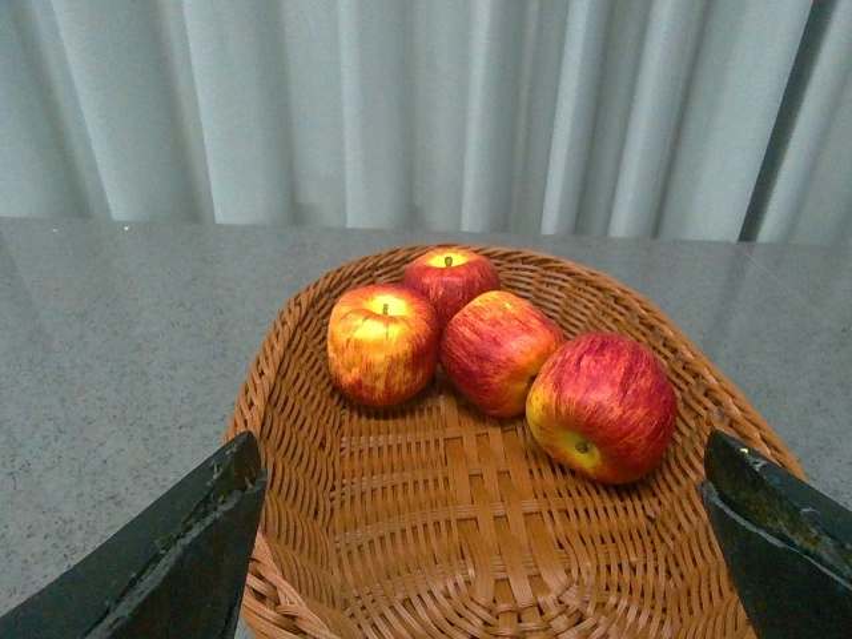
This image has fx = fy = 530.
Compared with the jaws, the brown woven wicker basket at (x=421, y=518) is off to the left.
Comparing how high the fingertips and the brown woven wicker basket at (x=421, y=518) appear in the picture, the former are higher.
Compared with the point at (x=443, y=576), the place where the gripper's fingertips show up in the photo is higher.
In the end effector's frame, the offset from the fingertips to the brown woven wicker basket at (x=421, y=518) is 1.1 cm to the left, 13.8 cm down and 9.7 cm forward.
